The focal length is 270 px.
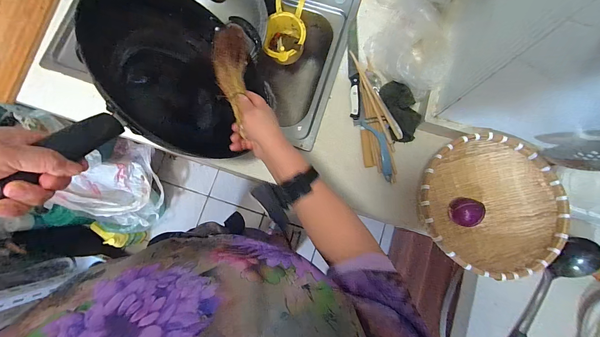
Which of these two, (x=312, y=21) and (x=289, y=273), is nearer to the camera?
(x=289, y=273)

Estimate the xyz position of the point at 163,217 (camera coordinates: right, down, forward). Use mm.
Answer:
(-703, 255, 1380)

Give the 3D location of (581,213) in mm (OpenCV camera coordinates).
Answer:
(578, 93, 549)

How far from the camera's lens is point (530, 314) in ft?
1.759

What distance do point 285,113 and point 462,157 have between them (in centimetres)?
48.6

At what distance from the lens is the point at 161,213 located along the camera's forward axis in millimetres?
1381

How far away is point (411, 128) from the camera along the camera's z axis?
59.3cm

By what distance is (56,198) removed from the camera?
0.972 m

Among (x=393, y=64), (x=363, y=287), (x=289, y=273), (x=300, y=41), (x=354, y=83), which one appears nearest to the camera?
(x=289, y=273)

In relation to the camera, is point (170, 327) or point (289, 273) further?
point (289, 273)

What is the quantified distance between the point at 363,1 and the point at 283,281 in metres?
0.708

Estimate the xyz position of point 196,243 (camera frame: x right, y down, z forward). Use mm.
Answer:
(-138, 100, 353)

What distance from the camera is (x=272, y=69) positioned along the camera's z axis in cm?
85.0

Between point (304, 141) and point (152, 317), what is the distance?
44.2 cm

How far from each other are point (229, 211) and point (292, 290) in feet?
3.754

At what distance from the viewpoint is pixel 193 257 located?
29.7cm

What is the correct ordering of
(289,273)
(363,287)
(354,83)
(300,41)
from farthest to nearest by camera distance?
(300,41)
(354,83)
(363,287)
(289,273)

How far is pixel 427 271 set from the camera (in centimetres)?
83.7

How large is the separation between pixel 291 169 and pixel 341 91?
32.0 cm

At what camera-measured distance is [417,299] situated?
85.6 cm

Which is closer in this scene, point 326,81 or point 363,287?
point 363,287

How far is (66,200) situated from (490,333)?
133.6 centimetres

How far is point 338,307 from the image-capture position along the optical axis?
0.257 meters
